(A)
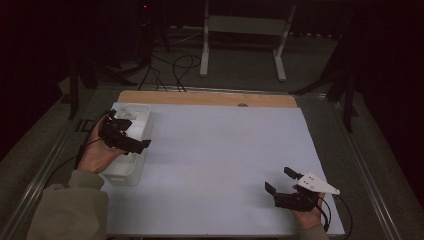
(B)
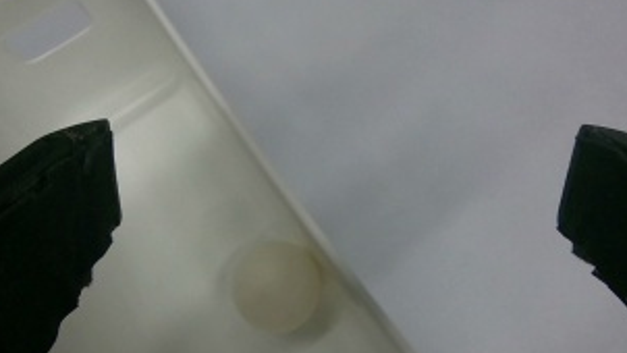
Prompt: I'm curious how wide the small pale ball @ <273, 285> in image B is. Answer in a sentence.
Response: The breadth of the small pale ball @ <273, 285> in image B is about 4.2 cm.

